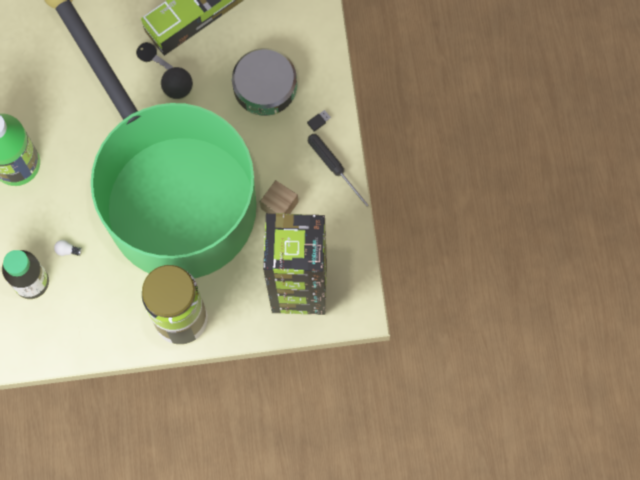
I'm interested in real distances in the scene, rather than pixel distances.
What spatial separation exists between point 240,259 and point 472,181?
83.9cm

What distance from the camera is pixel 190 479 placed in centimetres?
254.1

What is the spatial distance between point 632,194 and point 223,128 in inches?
40.47

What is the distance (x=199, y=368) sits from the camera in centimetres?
259.4

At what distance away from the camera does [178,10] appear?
198.8 centimetres

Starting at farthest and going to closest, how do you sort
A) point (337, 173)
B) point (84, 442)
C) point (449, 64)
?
point (449, 64), point (84, 442), point (337, 173)

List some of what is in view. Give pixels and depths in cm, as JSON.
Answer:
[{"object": "key", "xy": [150, 54], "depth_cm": 201.6}, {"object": "cube", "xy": [279, 199], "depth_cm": 192.4}]

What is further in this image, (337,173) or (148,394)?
(148,394)

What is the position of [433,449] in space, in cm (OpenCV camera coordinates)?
(19.1, 35.3, 254.9)

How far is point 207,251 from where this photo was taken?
1.832m

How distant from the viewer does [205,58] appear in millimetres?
2017

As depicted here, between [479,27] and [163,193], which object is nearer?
[163,193]

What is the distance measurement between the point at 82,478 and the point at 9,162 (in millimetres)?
825

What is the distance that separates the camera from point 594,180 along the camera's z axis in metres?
2.677

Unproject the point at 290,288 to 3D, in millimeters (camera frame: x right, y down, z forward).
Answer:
(-35, 57, 1791)

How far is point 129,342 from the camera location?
1911 mm

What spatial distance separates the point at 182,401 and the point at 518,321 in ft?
1.945

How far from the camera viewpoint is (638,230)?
8.696ft
